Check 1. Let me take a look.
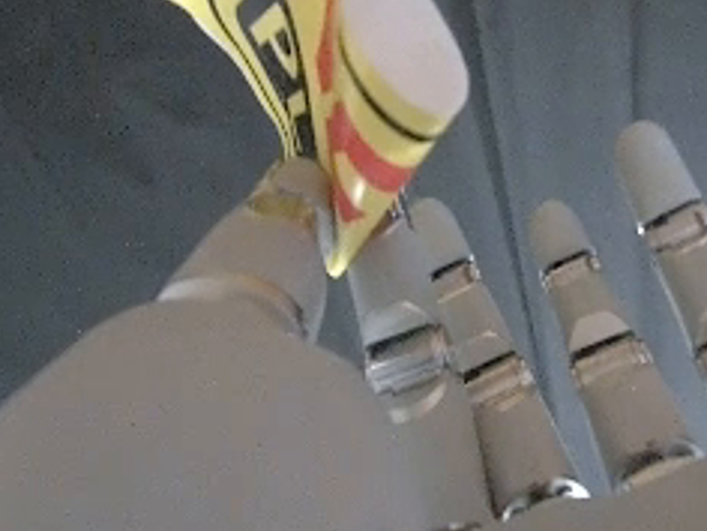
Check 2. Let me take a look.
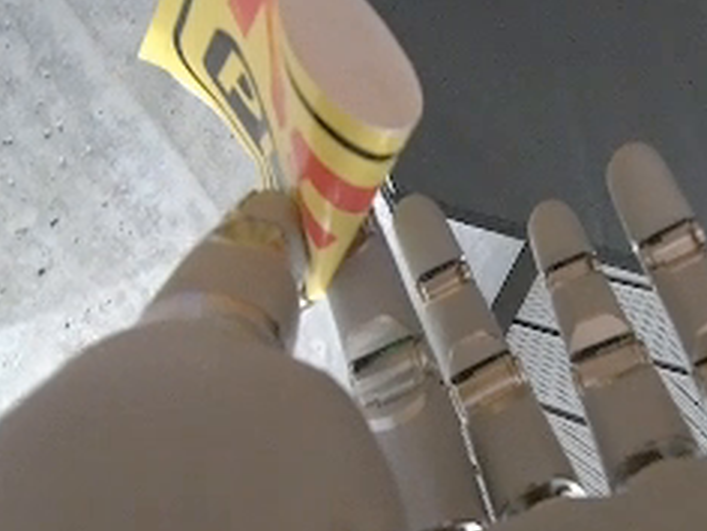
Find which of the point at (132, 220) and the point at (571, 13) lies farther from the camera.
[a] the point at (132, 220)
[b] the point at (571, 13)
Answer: a
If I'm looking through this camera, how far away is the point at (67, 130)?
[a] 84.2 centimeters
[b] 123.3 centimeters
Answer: a
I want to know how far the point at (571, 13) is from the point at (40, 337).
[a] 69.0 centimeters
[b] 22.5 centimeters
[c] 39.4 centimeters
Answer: a
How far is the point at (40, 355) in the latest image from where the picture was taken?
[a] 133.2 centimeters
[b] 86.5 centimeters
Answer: b
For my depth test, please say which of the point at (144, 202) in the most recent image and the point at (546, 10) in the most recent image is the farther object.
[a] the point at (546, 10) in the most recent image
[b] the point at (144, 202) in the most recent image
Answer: b
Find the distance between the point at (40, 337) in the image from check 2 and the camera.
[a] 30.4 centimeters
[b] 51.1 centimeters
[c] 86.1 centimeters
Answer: c
